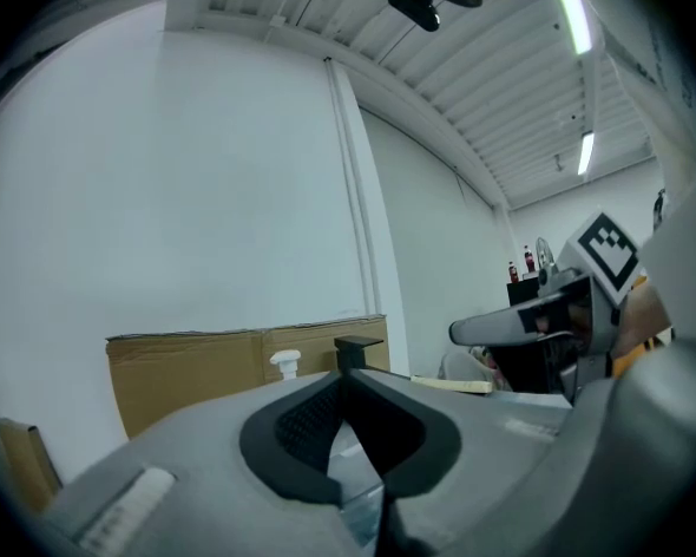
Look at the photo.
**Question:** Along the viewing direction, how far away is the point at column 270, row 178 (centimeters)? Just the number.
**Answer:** 41.8

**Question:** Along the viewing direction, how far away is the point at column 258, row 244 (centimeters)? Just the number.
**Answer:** 36.8

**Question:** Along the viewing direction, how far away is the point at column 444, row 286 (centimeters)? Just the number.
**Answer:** 111.7

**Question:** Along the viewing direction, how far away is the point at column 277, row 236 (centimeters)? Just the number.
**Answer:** 39.6

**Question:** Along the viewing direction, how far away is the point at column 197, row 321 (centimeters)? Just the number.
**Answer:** 26.9

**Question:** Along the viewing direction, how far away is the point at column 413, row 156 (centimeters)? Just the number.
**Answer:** 135.4

